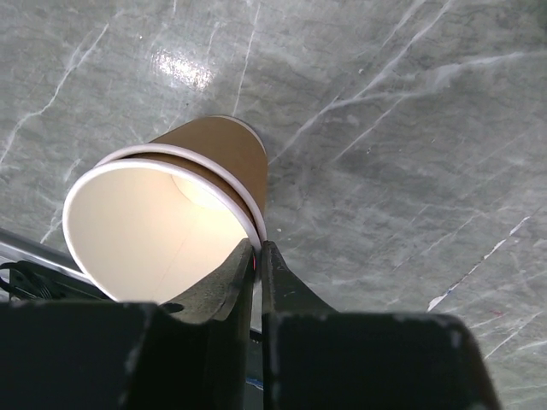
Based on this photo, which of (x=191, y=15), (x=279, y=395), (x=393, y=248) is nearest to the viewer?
(x=279, y=395)

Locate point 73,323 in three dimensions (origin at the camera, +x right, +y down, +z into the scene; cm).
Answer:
(-2.0, 1.1, 3.3)

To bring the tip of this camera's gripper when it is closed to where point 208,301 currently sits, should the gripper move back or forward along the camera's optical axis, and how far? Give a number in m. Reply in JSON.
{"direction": "back", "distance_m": 0.070}

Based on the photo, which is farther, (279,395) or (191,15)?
(191,15)

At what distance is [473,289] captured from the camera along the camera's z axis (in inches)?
10.64

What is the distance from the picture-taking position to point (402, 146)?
0.22 meters

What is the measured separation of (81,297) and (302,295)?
29.9 centimetres

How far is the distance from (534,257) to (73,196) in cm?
30.2

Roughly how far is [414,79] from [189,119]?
14.3 centimetres

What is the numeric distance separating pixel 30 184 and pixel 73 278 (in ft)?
0.32

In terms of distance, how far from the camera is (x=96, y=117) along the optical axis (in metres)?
0.23

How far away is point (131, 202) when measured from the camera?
0.16 metres

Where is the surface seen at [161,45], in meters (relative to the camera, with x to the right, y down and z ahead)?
(-0.067, -0.098, 0.200)

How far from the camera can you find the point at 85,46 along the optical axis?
0.21m

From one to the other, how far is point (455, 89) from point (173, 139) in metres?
0.17

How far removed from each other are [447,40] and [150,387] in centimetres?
21.6

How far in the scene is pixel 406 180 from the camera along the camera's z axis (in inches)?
9.00

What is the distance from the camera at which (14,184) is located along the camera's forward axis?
0.27m

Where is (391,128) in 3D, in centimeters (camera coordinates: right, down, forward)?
(7.5, -5.0, 21.1)

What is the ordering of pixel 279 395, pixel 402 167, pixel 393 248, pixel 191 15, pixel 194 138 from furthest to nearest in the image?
1. pixel 393 248
2. pixel 402 167
3. pixel 191 15
4. pixel 194 138
5. pixel 279 395

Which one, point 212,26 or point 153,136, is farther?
point 153,136

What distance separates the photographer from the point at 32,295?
0.32 meters

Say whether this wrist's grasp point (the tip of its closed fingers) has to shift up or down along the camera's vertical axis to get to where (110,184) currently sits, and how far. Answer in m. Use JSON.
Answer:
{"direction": "up", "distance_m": 0.028}

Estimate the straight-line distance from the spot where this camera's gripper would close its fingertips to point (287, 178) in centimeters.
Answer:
9.7

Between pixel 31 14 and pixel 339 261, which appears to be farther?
pixel 339 261

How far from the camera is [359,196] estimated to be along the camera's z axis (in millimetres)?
238

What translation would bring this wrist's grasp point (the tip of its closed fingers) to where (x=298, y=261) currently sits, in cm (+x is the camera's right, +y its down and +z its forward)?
(2.8, 2.7, 12.6)
